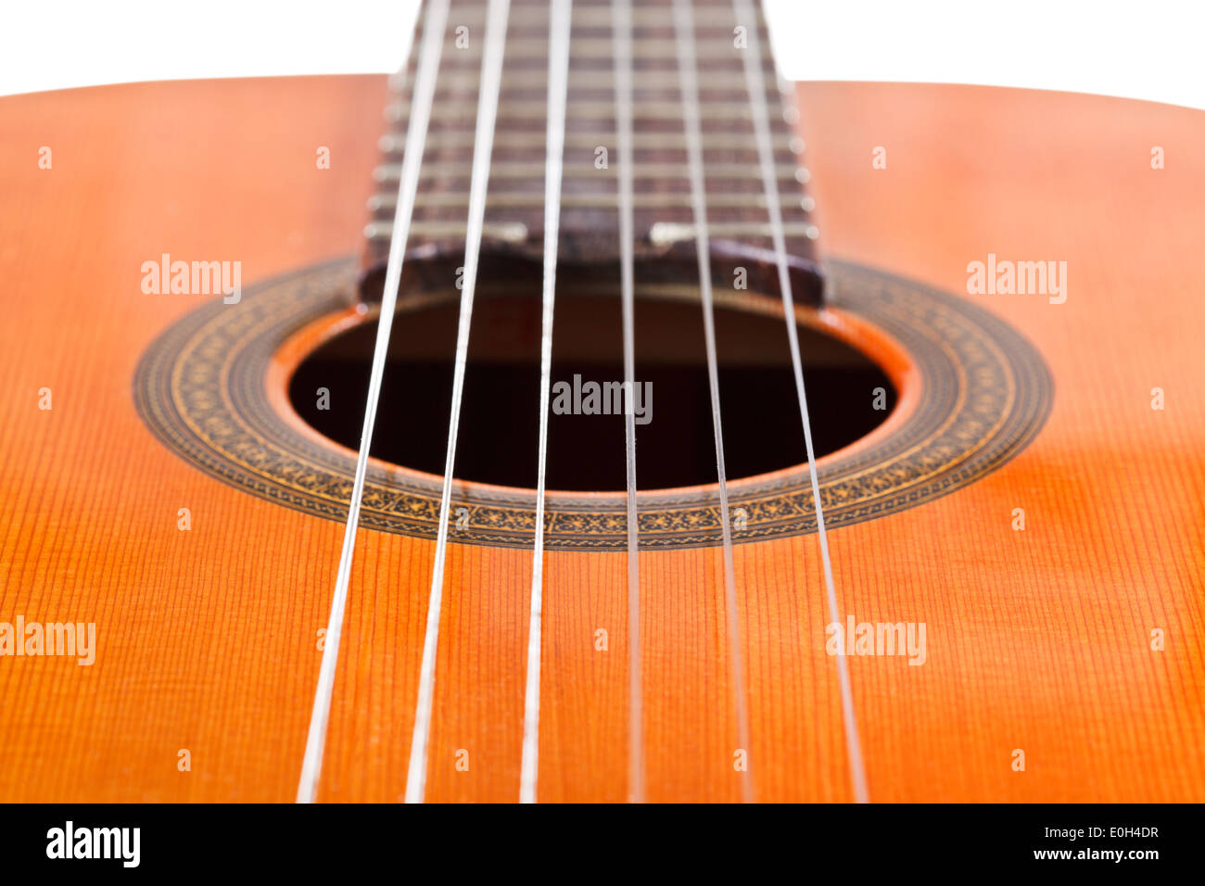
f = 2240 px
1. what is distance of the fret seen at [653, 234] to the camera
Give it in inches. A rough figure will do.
12 in, roughly.
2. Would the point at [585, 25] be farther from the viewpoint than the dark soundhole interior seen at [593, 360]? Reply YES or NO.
YES
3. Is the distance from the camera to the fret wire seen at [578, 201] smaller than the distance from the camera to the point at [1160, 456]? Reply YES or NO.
NO
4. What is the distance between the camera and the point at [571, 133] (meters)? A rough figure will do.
Roughly 0.33 m.
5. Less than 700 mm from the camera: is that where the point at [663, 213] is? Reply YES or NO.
YES
